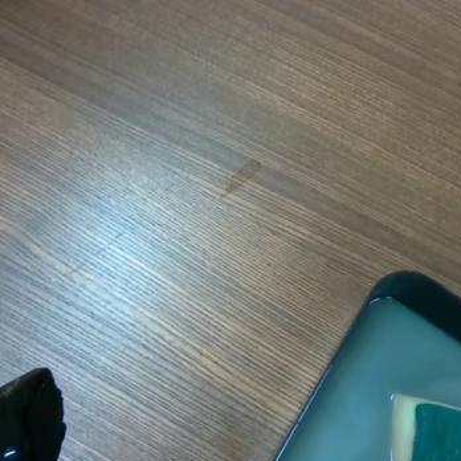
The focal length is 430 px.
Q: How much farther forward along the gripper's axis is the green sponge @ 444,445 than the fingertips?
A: About 8.4 centimeters.
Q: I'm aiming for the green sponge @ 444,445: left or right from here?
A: Right.
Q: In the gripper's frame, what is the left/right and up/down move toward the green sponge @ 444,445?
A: 8.9 centimeters right, 12.5 centimeters down.
